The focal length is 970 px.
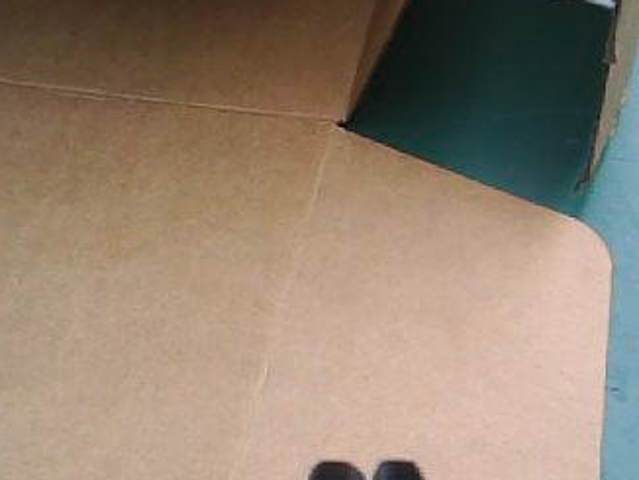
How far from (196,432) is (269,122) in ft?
0.39

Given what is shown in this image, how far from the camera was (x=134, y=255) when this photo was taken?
0.31 m

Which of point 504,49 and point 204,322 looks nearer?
point 204,322

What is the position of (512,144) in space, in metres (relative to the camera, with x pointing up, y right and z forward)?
(0.033, 0.066, 0.332)

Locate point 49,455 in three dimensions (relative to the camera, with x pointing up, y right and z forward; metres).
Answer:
(-0.061, -0.076, 0.274)

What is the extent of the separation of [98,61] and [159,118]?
0.125 ft

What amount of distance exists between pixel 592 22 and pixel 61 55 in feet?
0.65

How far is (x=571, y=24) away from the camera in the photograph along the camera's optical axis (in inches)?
14.29

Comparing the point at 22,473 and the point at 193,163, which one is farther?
the point at 193,163

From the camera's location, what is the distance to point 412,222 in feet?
1.03

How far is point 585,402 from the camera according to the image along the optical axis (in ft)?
0.90

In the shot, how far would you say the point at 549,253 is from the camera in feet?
1.00

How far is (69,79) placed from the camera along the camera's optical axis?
0.36 metres

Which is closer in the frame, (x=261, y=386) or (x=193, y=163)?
(x=261, y=386)

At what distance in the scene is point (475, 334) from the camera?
29.0 cm

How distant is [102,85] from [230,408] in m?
0.14

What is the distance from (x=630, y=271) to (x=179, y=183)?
0.15m

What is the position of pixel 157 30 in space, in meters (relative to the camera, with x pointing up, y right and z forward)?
(0.079, -0.061, 0.371)

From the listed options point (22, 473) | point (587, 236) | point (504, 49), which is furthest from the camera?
point (504, 49)

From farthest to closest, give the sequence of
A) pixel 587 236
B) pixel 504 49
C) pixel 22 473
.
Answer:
pixel 504 49
pixel 587 236
pixel 22 473

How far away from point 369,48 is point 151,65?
0.08 m

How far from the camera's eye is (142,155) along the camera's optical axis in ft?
1.10

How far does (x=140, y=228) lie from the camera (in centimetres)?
31.8
